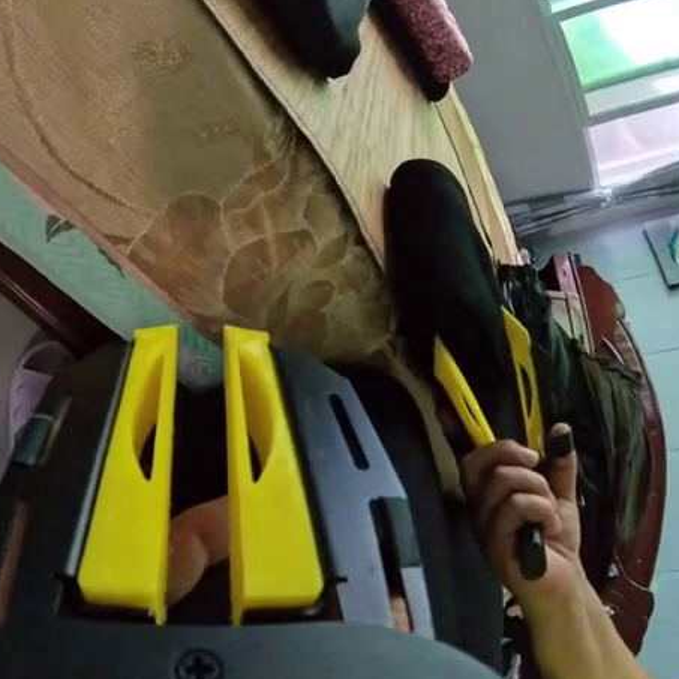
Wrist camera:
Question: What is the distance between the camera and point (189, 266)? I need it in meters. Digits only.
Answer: 0.348

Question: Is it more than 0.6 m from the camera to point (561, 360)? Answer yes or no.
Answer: yes

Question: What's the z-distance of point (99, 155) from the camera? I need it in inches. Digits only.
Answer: 10.3

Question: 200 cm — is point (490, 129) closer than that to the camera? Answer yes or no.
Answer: no

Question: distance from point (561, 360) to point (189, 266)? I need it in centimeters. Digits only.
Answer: 126.5

